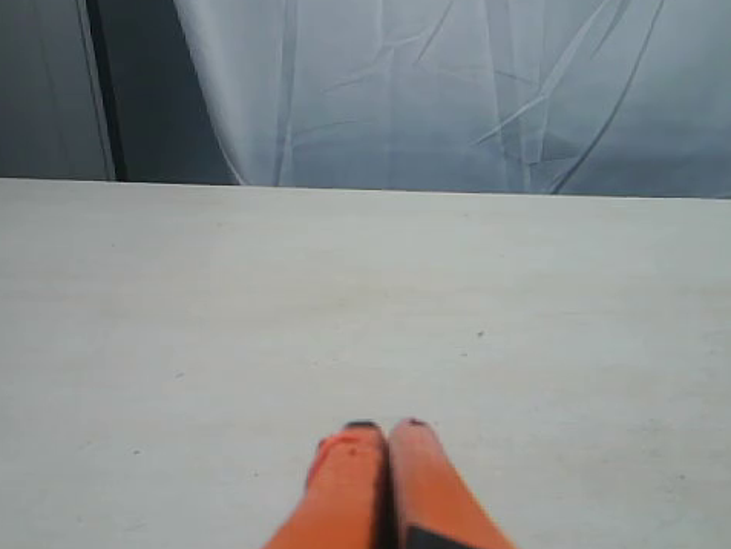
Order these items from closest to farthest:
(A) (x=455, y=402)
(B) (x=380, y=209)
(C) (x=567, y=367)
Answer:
(A) (x=455, y=402), (C) (x=567, y=367), (B) (x=380, y=209)

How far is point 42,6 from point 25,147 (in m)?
0.21

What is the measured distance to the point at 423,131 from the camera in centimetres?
75.8

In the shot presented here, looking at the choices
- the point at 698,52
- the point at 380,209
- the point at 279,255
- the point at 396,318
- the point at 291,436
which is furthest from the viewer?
the point at 698,52

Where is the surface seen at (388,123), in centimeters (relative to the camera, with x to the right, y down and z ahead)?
(2.3, -15.1, 75.4)

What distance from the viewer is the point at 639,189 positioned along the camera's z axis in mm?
778

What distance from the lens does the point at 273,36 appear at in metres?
0.71

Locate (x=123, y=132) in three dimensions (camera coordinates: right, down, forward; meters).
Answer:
(-0.348, -0.204, 1.096)

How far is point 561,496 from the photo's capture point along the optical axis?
0.36 m

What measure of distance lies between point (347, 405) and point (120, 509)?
12.8cm

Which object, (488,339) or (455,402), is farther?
(488,339)

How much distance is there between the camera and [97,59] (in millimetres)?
1040

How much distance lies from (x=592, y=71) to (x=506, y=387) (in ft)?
1.33

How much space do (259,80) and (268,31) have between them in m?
0.05

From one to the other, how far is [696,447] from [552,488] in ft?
0.29

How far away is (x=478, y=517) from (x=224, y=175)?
73.0cm

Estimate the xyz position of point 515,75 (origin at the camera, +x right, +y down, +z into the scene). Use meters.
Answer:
(0.145, -0.191, 0.727)

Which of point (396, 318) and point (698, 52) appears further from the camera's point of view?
point (698, 52)

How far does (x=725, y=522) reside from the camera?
35.2 cm

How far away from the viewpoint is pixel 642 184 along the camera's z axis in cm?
77.6

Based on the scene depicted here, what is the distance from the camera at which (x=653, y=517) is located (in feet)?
1.16

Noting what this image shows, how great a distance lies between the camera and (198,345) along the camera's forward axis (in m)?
0.47

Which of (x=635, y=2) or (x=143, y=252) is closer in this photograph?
(x=143, y=252)
